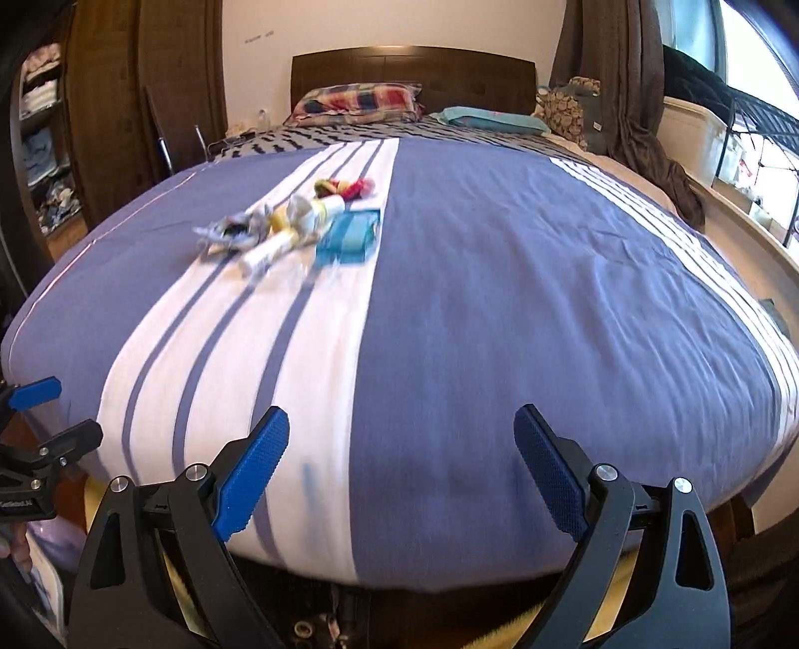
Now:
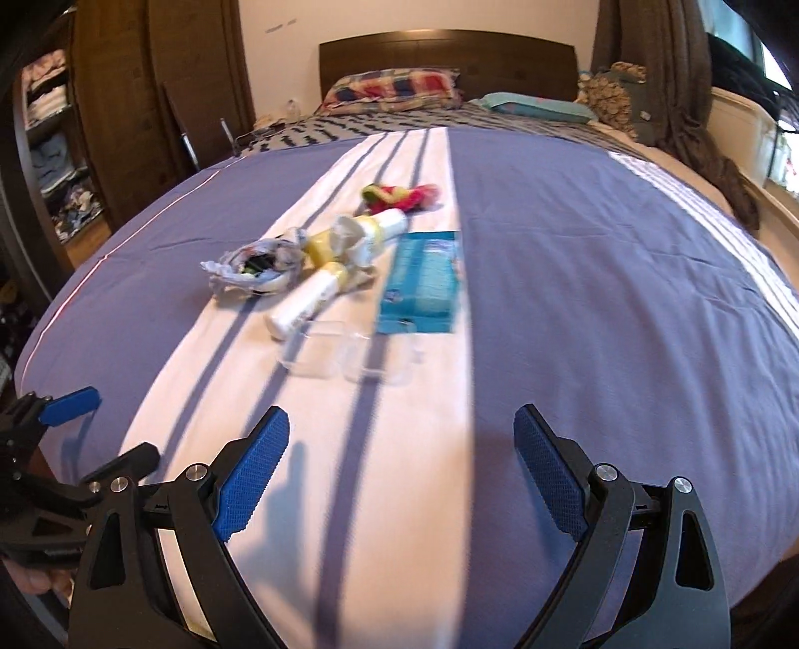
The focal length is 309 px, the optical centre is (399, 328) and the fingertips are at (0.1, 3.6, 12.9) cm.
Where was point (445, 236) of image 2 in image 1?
[372, 211]
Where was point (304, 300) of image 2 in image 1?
[266, 250]
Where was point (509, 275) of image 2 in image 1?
[415, 235]
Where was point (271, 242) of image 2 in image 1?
[246, 215]
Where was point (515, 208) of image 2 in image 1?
[436, 196]
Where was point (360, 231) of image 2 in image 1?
[309, 205]
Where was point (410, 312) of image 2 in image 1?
[337, 251]
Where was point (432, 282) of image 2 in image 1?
[354, 234]
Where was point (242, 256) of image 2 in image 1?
[223, 224]
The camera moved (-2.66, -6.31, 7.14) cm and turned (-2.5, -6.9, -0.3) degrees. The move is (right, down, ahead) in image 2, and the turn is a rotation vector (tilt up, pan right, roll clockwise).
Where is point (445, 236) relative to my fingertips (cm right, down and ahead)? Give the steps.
In image 1: (372, 211)
Lens distortion: too large to triangulate
Estimated depth ≈ 22.0 cm
Right of the camera ≈ 3.4 cm
Down from the camera ≈ -6.8 cm
From the fingertips = (right, down, depth) - fingertips = (3.4, -6.8, 22.0) - (0.1, 3.6, 12.9) = (3.3, -10.4, 9.1) cm
Would the fingertips close on that exact spot? no
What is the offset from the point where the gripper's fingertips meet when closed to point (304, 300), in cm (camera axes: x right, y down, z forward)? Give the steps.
In image 1: (266, 250)
Lens distortion: too large to triangulate
Estimated depth ≈ 18.4 cm
Right of the camera ≈ -5.9 cm
Down from the camera ≈ -1.7 cm
From the fingertips = (right, down, depth) - fingertips = (-5.9, -1.7, 18.4) - (0.1, 3.6, 12.9) = (-6.0, -5.3, 5.5) cm
Would the fingertips close on that exact spot? no
